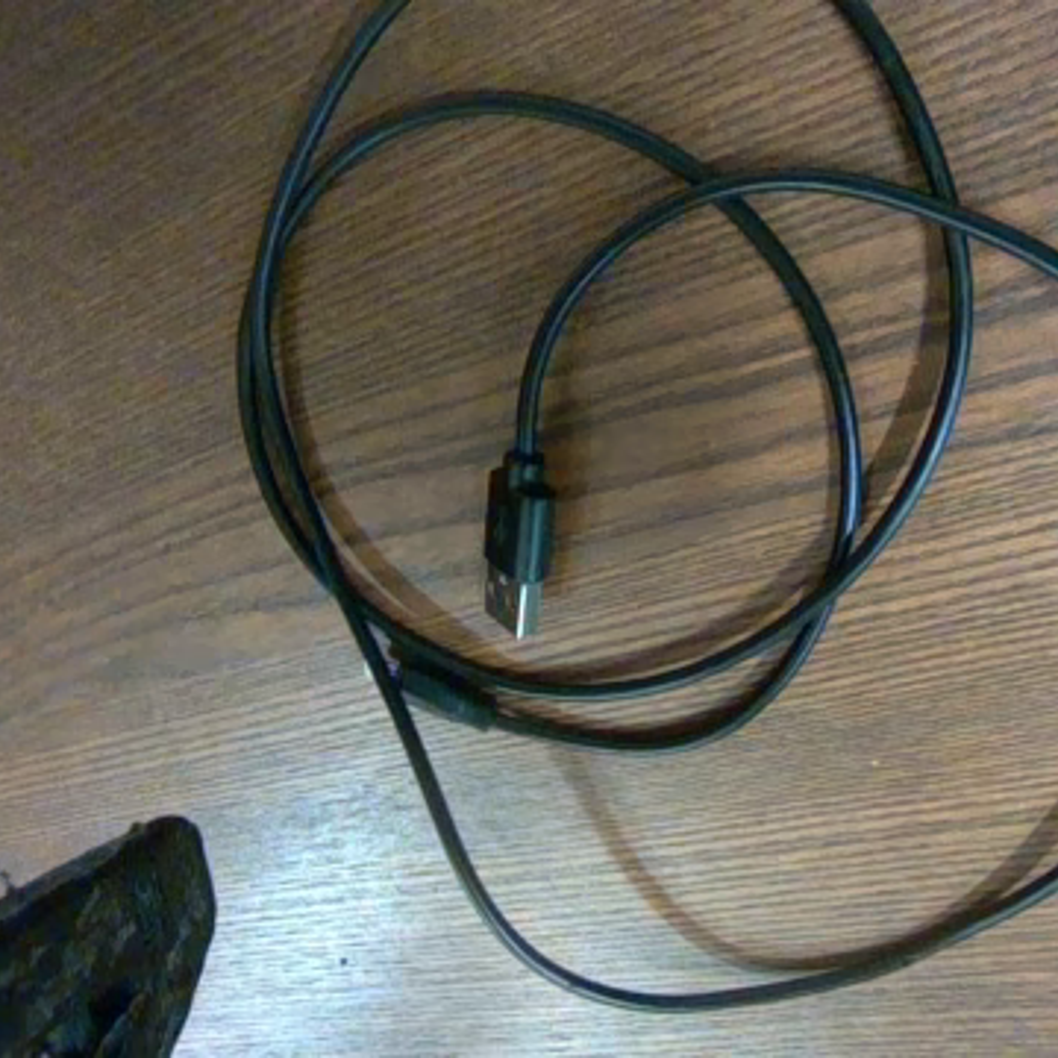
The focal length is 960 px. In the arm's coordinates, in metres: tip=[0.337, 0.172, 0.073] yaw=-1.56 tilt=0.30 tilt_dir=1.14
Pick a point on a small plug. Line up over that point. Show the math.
Small plug: at (518, 539)
Going straight down, the gripper lands at: (798, 604)
Error right in the picture ≈ -0.050 m
Error up in the picture ≈ 0.009 m
Picture right, in the arm's axes = (cos(yaw), sin(yaw)) = (cos(-1.56), sin(-1.56)) = (0.011, -1.000)
Picture up, in the arm's axes = (-sin(yaw), cos(yaw)) = (1.000, 0.011)
Move = error right * picture right + error up * picture up = -0.050 * (0.011, -1.000) + 0.009 * (1.000, 0.011) = (0.008, 0.050) m
Target = tip + move = (0.337, 0.172) + (0.008, 0.050) = (0.345, 0.222) m
Distance to move = sqrt(0.008^2 + 0.050^2) = 0.051 m
Lined up already (within 0.02 m)? 0.051 >= 0.02, so no
